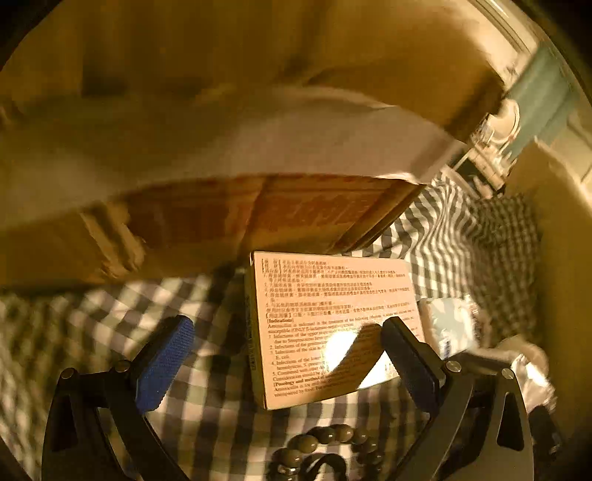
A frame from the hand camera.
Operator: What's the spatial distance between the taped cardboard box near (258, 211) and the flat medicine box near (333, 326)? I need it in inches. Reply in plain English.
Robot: I'd say 2.3 inches.
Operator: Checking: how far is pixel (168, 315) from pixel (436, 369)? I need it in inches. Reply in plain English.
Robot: Around 4.9 inches, point to point.
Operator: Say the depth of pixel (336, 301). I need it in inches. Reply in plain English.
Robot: It's roughly 4.0 inches from the lens.
